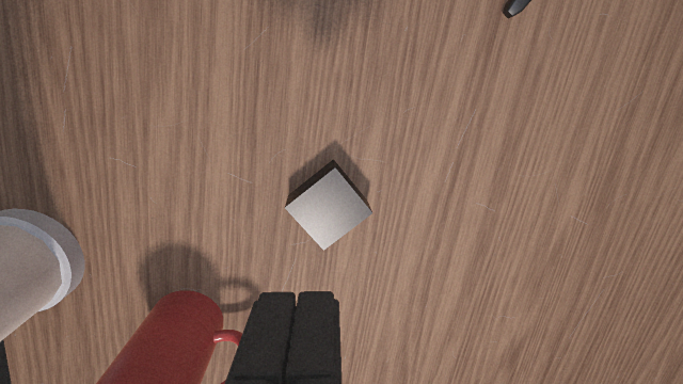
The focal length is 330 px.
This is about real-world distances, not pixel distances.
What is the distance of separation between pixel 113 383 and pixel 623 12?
0.46 meters

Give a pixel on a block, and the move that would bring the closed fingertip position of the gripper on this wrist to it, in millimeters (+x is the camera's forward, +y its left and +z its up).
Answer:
(328, 205), offset (165, -2, 29)

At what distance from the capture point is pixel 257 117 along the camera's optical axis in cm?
26.9

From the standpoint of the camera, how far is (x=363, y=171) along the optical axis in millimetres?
287

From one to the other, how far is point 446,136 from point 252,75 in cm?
16.6

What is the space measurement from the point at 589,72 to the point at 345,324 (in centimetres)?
31.3

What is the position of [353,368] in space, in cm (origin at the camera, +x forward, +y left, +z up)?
(35.1, -1.3, -18.6)

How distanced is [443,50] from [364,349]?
0.957 feet

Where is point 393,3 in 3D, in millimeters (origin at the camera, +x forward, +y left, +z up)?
(250, -39, 142)

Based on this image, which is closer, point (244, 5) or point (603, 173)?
point (244, 5)

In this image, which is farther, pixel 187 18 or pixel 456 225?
pixel 456 225

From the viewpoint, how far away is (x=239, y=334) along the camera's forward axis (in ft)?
0.96

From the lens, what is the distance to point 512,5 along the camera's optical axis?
24.5 centimetres

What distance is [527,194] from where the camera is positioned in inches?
11.97

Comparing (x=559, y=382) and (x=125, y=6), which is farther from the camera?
(x=559, y=382)

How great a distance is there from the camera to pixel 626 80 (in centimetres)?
27.9

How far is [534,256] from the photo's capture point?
1.063 ft

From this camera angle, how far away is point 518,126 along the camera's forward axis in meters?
0.28

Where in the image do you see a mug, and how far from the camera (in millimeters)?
(172, 342), 252 millimeters
